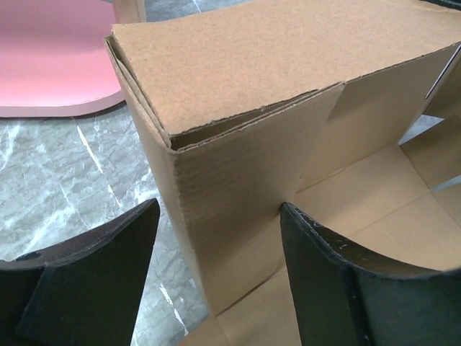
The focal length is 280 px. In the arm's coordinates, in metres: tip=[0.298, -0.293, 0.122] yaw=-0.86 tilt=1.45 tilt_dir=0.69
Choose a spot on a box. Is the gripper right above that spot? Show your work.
Box: at (260, 97)
Spot straight below the gripper: (218, 208)
Offset right in the image ≈ 0.002 m
Offset up in the image ≈ -0.002 m
Image right, in the arm's axes = (cos(yaw), sin(yaw)) = (cos(-0.86), sin(-0.86)) = (0.652, -0.758)
Image up, in the arm's axes = (-sin(yaw), cos(yaw)) = (0.758, 0.652)
Move = offset right × image right + offset up × image up = 0.002 × (0.652, -0.758) + (-0.002) × (0.758, 0.652) = (0.000, -0.003) m
Target = tip + move = (0.298, -0.293) + (0.000, -0.003) = (0.298, -0.296) m
Length of the move = √(0.000² + (-0.003)²) = 0.003 m
Lined up (within 0.02 m)? 0.003 < 0.02, so yes
